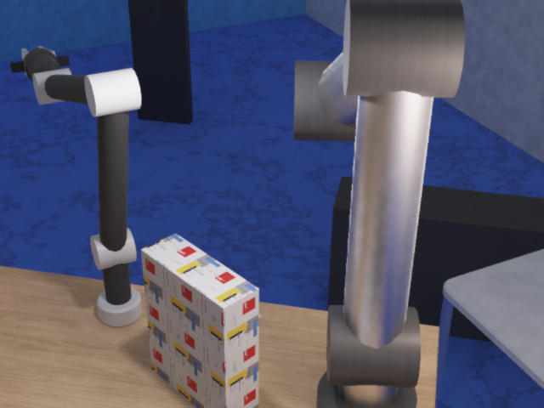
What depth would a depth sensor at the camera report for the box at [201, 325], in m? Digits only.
1.07

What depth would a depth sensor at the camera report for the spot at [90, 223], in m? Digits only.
3.07

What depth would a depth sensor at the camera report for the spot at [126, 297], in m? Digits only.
1.30

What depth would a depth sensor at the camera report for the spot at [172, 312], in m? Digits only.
1.11

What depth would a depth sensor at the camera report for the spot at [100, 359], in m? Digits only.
1.25

